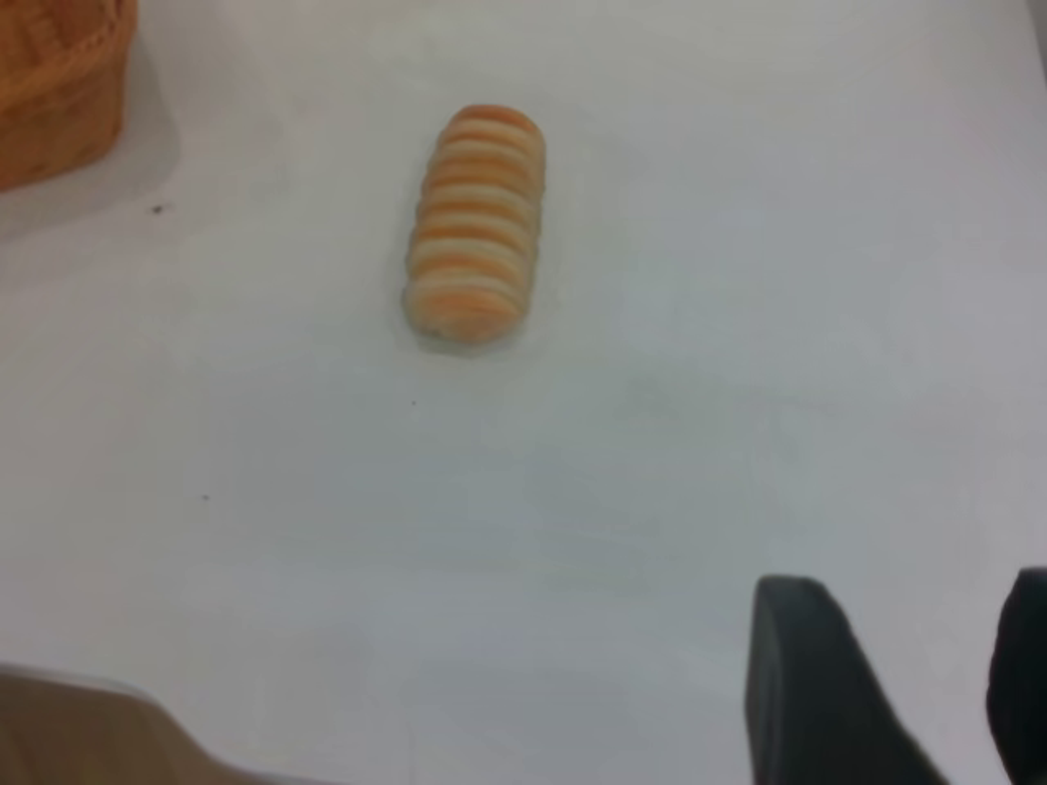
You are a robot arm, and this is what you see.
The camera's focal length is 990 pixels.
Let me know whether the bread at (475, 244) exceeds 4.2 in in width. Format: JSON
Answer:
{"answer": false}
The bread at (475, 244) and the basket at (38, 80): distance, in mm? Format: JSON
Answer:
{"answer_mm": 209}
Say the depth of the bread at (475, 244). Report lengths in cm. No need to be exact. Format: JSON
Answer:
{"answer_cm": 49}
